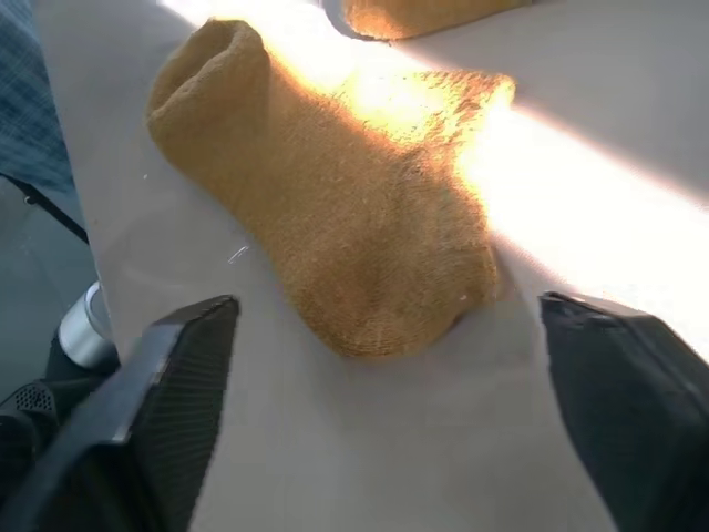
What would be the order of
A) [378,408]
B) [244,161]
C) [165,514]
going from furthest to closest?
1. [244,161]
2. [378,408]
3. [165,514]

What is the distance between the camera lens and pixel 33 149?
631 mm

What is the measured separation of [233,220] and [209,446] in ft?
0.344

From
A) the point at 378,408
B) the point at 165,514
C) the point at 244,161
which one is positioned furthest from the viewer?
the point at 244,161

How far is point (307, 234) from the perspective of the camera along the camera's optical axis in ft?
0.432

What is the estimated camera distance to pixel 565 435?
0.298 feet

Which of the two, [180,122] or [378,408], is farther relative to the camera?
[180,122]

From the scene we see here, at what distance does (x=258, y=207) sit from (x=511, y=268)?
0.085 meters

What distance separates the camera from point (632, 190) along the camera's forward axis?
11.5cm

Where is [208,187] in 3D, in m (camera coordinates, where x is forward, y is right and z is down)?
(0.166, -0.053, -0.029)

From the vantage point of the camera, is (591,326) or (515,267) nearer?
(591,326)

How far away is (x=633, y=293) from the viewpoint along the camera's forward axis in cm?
10.6

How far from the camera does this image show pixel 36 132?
0.613 metres

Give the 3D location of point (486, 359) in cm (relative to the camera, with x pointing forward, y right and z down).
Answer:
(10.9, 3.5, 2.4)

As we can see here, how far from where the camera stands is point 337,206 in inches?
5.19

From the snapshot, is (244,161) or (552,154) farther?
(244,161)

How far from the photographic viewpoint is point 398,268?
11.7 centimetres

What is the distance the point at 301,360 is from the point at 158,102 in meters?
0.125

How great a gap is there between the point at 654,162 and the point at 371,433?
0.104 m

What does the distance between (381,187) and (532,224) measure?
0.142ft

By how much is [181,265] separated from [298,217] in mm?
64

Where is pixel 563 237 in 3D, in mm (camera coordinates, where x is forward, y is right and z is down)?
(116, 58, -7)

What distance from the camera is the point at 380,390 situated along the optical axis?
11.6cm
